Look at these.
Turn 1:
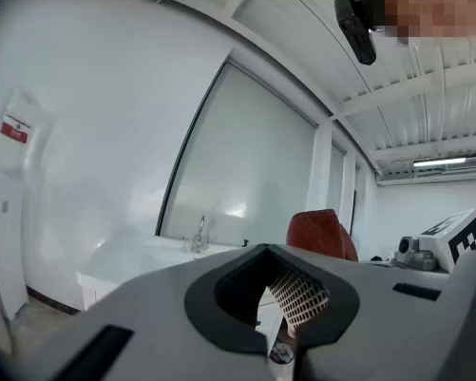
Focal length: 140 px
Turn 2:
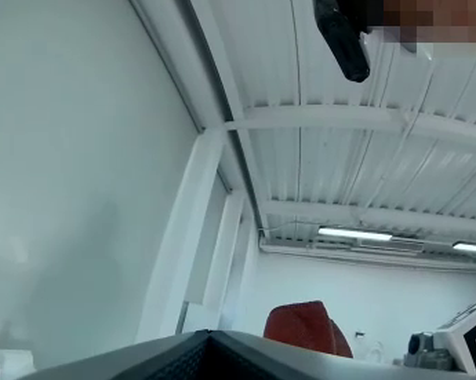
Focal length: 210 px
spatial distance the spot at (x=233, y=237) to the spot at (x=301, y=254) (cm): 264
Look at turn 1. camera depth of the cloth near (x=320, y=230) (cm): 13
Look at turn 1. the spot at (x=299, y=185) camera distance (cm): 172
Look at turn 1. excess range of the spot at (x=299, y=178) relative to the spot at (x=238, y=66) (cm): 45
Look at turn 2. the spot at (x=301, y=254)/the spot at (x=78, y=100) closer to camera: spot at (x=78, y=100)
